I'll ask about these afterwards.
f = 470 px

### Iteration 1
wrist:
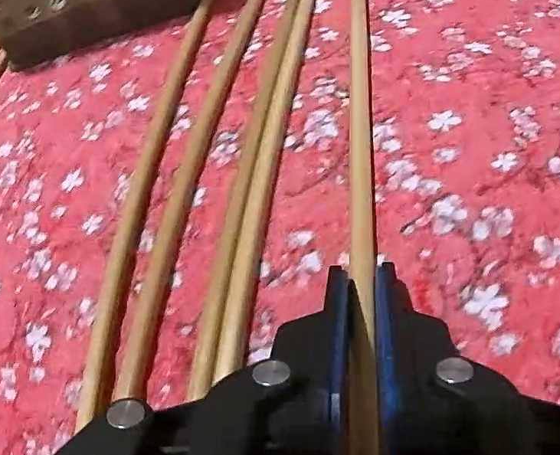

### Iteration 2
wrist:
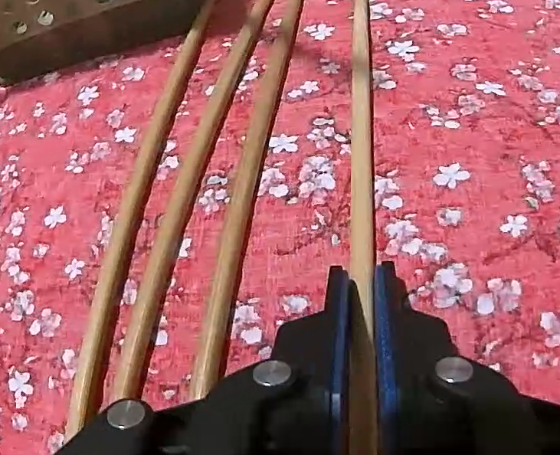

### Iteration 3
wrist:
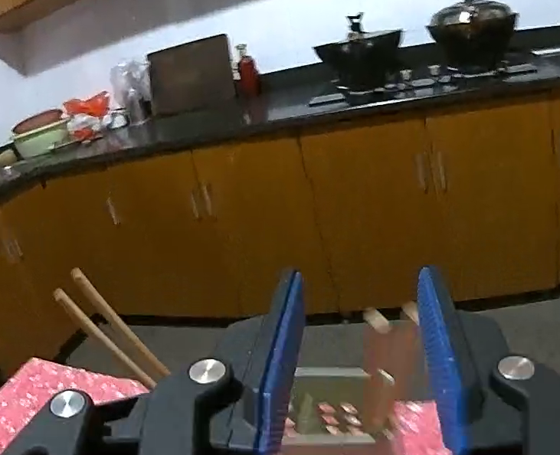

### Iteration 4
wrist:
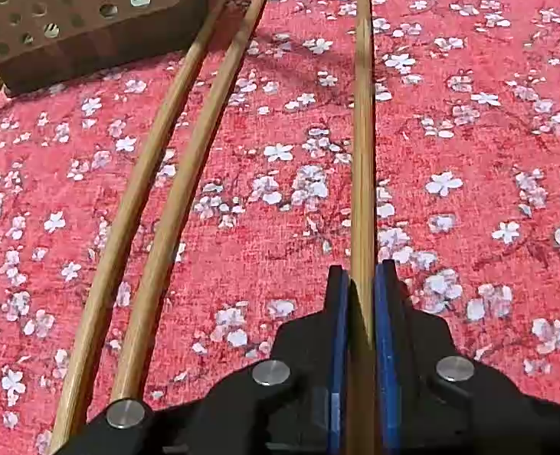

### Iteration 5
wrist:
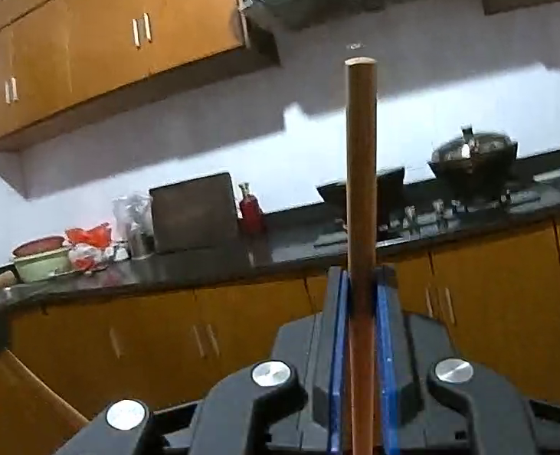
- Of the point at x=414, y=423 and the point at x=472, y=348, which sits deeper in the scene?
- The point at x=472, y=348
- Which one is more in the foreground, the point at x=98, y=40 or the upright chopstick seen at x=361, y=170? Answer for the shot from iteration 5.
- The upright chopstick seen at x=361, y=170
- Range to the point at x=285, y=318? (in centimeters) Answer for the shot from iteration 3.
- 10.2 cm
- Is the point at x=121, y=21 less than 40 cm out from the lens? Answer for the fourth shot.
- Yes
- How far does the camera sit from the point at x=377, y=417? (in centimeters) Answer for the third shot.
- 24.2 cm
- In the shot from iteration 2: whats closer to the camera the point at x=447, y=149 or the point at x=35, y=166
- The point at x=447, y=149
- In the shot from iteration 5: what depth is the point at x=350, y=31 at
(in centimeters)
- 178.2 cm
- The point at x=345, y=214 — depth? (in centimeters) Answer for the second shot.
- 14.3 cm
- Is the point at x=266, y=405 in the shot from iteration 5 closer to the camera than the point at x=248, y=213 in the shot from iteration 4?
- Yes
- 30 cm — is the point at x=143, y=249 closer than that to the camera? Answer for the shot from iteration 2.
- Yes
